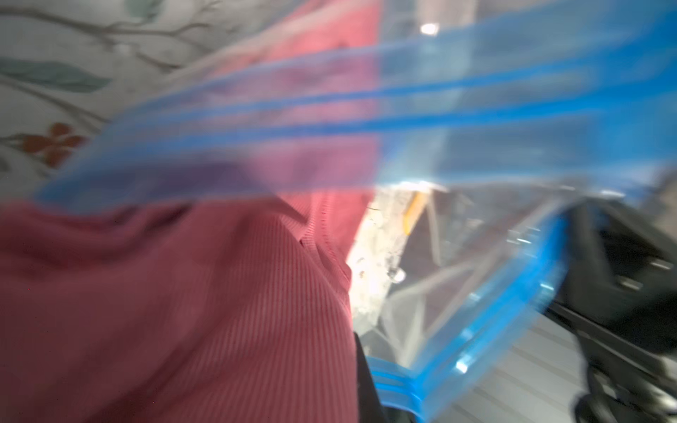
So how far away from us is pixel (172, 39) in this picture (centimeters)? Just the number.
10.0
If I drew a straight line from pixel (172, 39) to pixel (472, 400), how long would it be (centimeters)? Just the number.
77.1
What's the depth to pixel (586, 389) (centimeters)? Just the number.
17.6
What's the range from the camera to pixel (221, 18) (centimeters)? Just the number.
11.3
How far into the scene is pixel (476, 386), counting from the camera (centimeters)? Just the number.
55.9
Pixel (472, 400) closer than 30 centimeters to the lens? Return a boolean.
False
